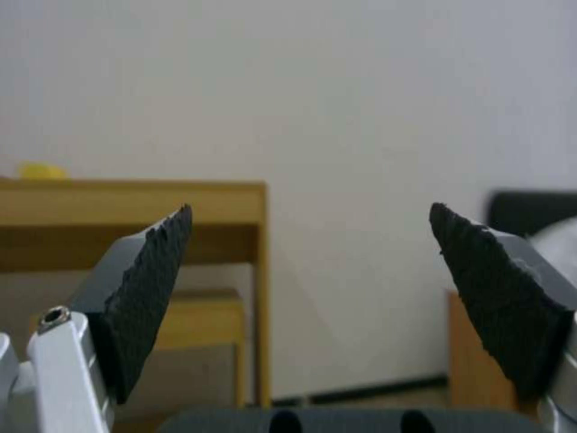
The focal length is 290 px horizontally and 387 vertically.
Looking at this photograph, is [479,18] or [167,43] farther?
[479,18]

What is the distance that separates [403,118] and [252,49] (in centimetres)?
86.5

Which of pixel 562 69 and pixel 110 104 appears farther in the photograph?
pixel 562 69

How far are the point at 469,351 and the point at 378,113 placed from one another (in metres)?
0.97

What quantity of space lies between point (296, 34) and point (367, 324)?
1.21 metres

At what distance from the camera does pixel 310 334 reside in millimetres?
1487

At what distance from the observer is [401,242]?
1601mm

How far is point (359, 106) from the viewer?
1584 millimetres

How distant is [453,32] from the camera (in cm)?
170.8

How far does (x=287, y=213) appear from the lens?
1.49 metres

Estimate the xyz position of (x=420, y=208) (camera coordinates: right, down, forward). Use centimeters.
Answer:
(72.8, -3.3, 162.7)

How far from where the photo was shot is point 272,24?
4.965 feet

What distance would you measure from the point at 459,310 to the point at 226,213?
110.0 centimetres

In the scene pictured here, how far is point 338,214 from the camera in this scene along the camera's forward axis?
5.051 ft

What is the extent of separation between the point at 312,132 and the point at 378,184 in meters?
0.42

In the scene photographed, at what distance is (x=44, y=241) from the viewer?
1.16 metres

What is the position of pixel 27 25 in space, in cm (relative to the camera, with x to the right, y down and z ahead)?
(-115.0, -63.1, 128.5)

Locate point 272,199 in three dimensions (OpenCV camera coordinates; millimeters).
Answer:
(-84, -63, 1460)

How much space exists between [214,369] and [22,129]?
1159mm

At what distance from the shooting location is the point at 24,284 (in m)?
1.24

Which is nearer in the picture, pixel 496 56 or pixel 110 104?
pixel 110 104
